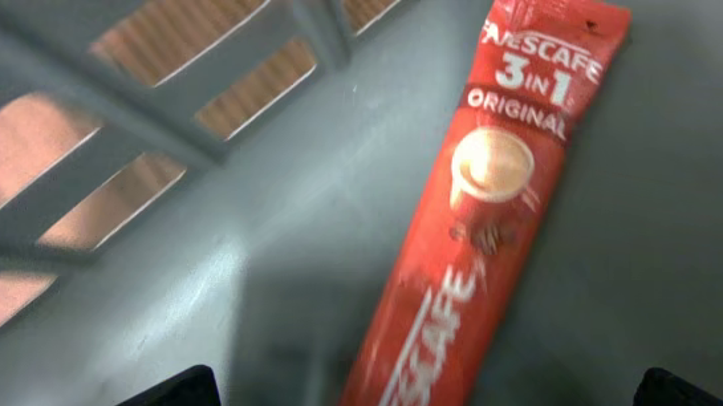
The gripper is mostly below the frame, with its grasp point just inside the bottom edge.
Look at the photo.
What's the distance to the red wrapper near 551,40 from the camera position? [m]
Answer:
0.099
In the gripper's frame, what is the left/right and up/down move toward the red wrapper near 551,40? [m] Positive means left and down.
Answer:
(-0.030, -0.070)
